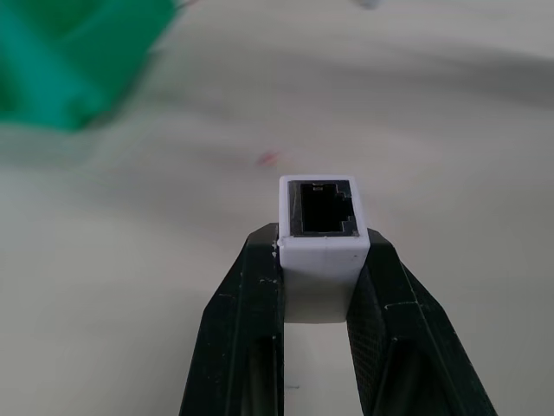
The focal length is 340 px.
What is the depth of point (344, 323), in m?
0.083
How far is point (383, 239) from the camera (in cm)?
7.7
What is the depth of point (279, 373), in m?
0.061
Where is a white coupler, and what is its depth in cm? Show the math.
Pixel: (319, 257)
Opposite edges: (278, 249), (369, 249)
Size in the image = 369 - 278 = 91 px
Actual size ~ 1.8 cm
Depth = focal length * actual size / size in the image = 340 * 1.8 / 91 = 6.7 cm
